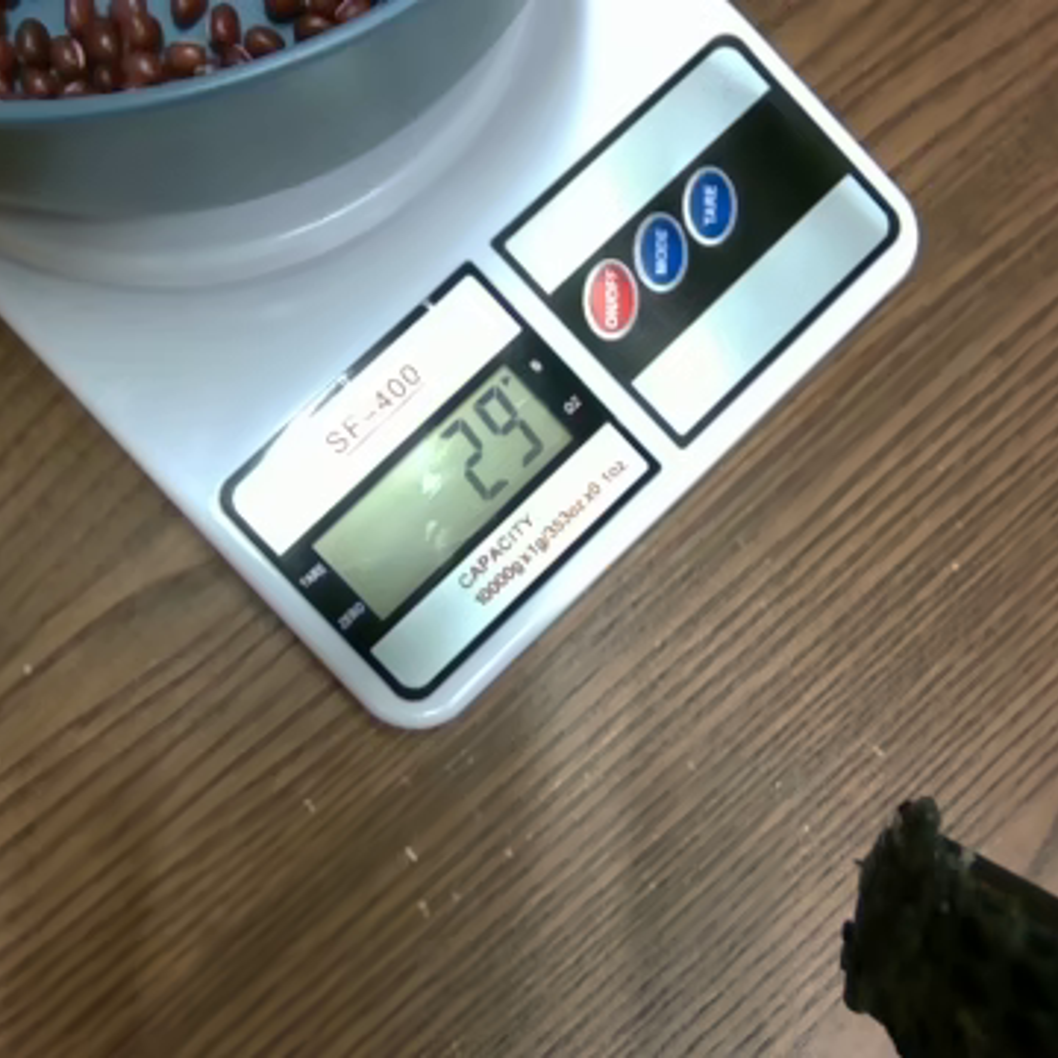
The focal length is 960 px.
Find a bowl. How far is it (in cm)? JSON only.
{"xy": [224, 136], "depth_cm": 12.1}
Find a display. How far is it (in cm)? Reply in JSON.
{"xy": [486, 454], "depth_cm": 18.4}
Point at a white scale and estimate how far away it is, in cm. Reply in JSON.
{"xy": [427, 362], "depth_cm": 18.4}
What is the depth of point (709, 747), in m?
0.194
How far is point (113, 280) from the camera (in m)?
0.178
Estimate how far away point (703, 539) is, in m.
0.200
